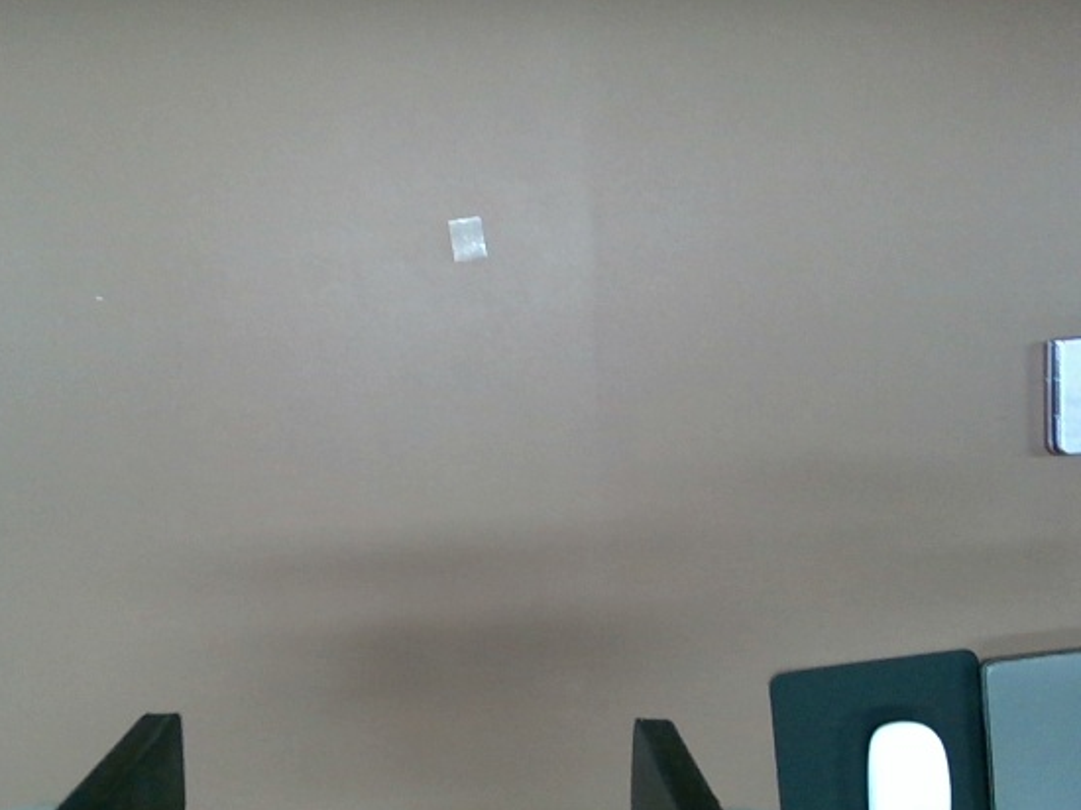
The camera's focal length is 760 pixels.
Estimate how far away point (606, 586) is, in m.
0.59
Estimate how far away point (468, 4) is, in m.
0.54
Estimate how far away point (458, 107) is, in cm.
55.2
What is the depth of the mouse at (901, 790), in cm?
56.8
